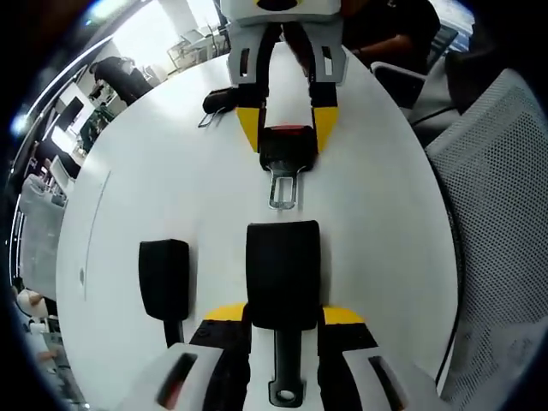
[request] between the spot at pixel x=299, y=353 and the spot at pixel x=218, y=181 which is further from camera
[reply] The spot at pixel x=218, y=181.
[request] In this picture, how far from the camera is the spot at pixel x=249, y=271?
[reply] About 0.106 m.
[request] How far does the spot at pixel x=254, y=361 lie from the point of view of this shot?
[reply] About 0.110 m.
